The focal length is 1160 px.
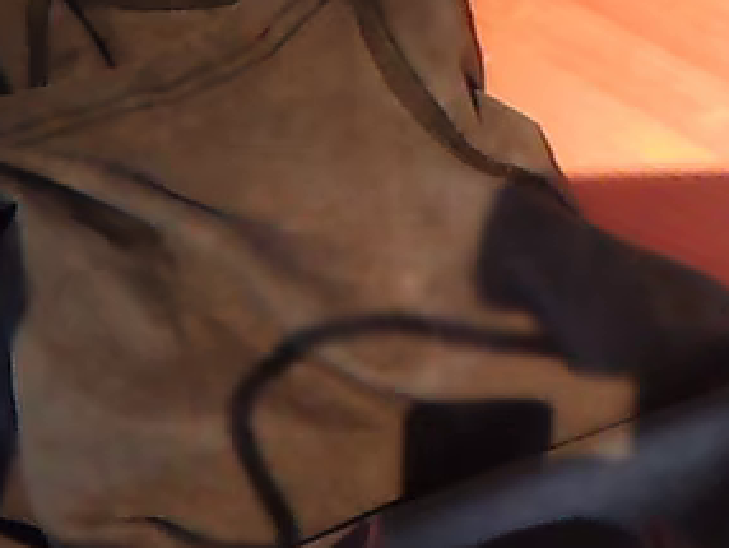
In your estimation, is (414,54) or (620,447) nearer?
(620,447)

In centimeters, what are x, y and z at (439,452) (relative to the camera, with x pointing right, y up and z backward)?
(1.5, -3.7, -23.5)

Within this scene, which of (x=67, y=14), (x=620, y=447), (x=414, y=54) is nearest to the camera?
(x=620, y=447)

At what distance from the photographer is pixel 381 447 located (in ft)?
0.789

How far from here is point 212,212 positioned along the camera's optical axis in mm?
261

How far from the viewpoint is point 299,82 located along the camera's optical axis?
0.853 ft

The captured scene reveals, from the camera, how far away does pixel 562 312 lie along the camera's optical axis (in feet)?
0.756

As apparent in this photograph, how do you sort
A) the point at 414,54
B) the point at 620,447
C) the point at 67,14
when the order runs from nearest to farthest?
the point at 620,447 → the point at 414,54 → the point at 67,14

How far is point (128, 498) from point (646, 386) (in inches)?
4.46

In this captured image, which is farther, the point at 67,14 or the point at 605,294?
the point at 67,14

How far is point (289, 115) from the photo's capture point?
0.259 meters

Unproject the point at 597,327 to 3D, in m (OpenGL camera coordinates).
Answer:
(0.046, -0.011, -0.227)

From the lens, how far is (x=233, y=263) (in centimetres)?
25.7

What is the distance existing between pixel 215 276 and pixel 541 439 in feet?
0.265

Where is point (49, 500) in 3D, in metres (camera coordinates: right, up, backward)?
(-0.067, -0.049, -0.257)

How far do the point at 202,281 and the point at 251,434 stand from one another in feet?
0.117

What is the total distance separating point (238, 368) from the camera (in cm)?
25.4

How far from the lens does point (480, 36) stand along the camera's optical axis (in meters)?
0.258

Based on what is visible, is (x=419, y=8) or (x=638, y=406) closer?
(x=638, y=406)

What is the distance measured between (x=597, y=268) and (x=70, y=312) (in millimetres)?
116

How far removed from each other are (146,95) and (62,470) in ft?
0.278

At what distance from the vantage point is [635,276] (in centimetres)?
22.6

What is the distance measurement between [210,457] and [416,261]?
0.200ft
